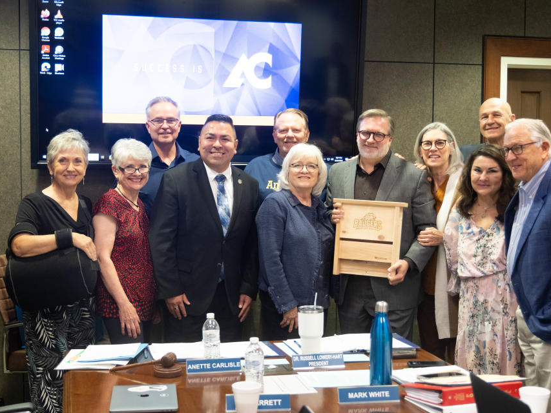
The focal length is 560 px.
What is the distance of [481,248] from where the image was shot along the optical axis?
3.04m

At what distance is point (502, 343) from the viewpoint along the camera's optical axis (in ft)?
9.62

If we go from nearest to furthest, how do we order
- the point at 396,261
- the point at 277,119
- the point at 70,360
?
the point at 70,360, the point at 396,261, the point at 277,119

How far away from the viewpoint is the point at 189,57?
3.99 meters

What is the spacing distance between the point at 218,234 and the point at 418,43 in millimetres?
2434

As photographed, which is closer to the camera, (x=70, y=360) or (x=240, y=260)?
(x=70, y=360)

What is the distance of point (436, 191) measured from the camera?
11.5ft

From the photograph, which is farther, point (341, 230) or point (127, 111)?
point (127, 111)

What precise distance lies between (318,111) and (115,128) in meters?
1.47

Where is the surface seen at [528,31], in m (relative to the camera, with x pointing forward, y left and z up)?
(4.59, -2.08, 1.44)

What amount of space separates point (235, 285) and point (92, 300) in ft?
2.65

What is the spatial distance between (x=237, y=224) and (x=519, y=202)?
1.53m

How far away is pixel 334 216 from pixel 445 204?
2.30 ft

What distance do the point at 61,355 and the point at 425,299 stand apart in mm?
2156

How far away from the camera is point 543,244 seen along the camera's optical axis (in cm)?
260

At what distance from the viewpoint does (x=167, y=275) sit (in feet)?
10.3

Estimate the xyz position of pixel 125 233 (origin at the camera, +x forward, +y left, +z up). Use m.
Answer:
(3.10, 0.83, -0.15)

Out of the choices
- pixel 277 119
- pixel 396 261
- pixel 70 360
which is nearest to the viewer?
pixel 70 360

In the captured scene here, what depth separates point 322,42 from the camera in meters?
4.15

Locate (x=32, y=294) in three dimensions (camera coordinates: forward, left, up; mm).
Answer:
(2847, 1239, -450)

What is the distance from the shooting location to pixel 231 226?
10.6 ft

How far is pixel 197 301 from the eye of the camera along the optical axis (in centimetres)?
320

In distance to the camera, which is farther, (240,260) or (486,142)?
(486,142)
